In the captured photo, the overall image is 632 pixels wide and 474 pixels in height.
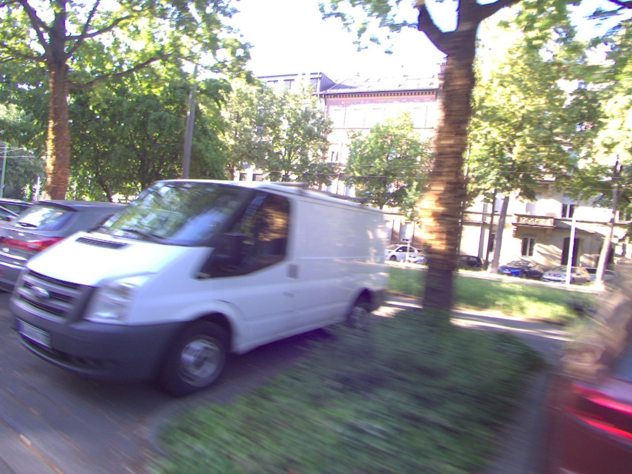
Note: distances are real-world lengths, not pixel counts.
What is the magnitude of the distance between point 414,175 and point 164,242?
30.6 m

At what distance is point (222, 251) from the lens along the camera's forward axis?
3456 millimetres

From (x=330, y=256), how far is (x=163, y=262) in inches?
89.5

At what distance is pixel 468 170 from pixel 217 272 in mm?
3014

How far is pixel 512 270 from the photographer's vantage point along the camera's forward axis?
2550 cm

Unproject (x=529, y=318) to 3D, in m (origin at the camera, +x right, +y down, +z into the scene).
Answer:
(4.61, 1.68, 8.16)

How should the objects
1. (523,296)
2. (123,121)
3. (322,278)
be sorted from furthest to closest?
(123,121), (523,296), (322,278)

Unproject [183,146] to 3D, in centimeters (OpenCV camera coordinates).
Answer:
(-563, -369, 1692)

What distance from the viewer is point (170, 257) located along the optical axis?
327cm

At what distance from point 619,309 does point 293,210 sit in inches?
120

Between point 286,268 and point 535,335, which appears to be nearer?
point 286,268

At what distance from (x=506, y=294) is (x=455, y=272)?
259 inches

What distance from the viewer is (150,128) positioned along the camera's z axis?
15518mm

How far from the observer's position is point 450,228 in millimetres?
4419

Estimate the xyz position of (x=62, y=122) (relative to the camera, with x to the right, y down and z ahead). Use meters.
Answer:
(-6.28, -2.72, 10.04)

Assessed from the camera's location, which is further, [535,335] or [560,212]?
[560,212]

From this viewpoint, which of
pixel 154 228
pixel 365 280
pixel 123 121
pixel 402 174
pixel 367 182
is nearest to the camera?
pixel 154 228

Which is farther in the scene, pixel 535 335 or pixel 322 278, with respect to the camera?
pixel 535 335

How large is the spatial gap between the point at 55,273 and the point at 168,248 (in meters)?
0.91

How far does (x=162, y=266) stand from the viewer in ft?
10.4

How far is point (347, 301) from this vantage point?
5.45m

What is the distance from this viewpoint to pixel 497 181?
23777 mm

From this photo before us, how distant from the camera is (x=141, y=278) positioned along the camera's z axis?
310cm
